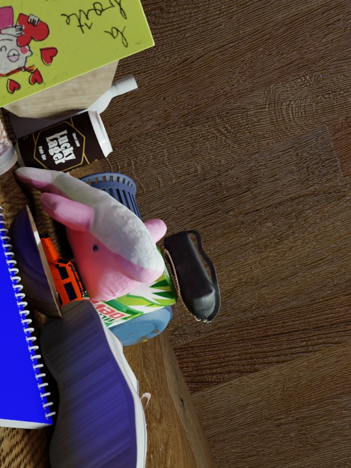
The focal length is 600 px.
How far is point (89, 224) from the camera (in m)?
0.691
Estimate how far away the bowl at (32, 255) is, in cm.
59.3
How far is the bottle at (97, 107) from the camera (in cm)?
90.5
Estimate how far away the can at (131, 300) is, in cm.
79.8
